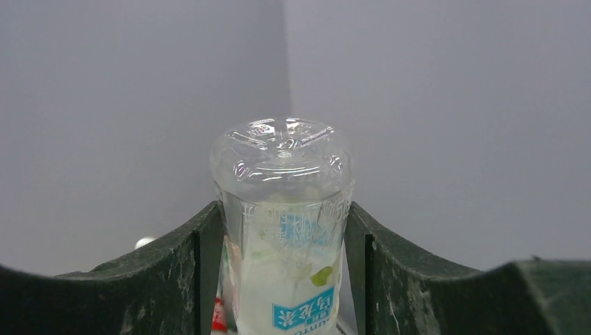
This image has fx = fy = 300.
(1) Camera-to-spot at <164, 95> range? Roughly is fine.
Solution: 46 cm
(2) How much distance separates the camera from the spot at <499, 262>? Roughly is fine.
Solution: 35 cm
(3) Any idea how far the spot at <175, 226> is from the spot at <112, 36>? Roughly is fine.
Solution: 32 cm
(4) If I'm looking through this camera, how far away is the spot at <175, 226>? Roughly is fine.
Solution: 56 cm
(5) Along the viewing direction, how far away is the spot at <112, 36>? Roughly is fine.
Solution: 39 cm
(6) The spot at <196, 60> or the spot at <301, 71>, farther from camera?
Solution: the spot at <301, 71>
